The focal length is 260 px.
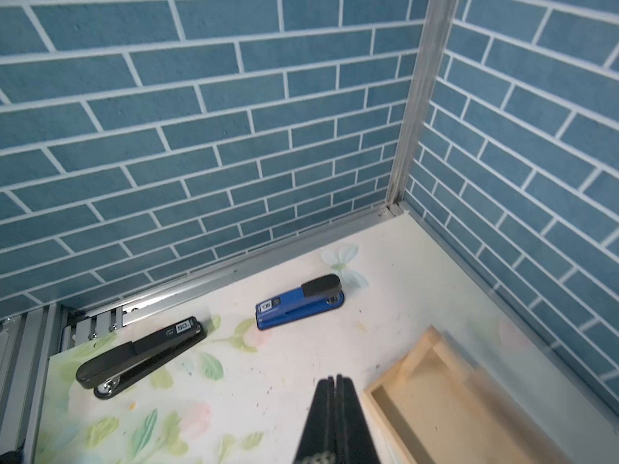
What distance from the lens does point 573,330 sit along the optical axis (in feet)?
1.249

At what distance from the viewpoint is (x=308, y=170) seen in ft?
1.757

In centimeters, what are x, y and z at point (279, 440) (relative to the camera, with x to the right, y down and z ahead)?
(-3.9, 26.2, 34.6)

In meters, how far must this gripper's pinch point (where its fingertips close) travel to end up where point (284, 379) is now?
0.343

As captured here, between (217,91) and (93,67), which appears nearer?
(93,67)

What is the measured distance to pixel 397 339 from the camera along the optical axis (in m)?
0.429

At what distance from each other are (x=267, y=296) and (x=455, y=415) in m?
0.346

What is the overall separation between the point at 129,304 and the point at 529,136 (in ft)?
2.372

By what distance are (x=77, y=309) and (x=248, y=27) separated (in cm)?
54.1

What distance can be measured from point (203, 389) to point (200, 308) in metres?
0.128

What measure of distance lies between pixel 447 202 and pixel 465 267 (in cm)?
13.6

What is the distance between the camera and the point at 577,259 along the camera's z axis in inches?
13.78

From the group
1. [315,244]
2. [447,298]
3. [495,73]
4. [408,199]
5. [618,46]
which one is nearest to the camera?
[618,46]

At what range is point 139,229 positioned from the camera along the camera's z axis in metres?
0.468

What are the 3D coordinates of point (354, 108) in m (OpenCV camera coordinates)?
(0.087, -0.214, 0.488)

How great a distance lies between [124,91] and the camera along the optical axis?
0.342 m

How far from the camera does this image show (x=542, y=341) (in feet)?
1.399

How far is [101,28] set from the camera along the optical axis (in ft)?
0.988

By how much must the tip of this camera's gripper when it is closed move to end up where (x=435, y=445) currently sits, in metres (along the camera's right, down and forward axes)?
(0.163, 0.215, 0.237)

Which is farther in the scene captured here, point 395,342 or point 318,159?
point 318,159

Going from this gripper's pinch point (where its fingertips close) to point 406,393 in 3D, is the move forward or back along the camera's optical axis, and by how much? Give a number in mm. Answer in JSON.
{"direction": "forward", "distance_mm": 279}

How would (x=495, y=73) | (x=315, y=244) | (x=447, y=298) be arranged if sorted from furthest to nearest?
1. (x=315, y=244)
2. (x=447, y=298)
3. (x=495, y=73)

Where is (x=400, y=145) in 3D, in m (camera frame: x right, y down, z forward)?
(0.210, -0.184, 0.588)

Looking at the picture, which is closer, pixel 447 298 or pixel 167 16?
pixel 167 16

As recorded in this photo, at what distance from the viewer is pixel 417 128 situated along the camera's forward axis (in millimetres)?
554

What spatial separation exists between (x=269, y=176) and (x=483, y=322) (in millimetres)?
465

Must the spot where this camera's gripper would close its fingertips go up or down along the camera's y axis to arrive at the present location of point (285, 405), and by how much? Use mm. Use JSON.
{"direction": "down", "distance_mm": 180}
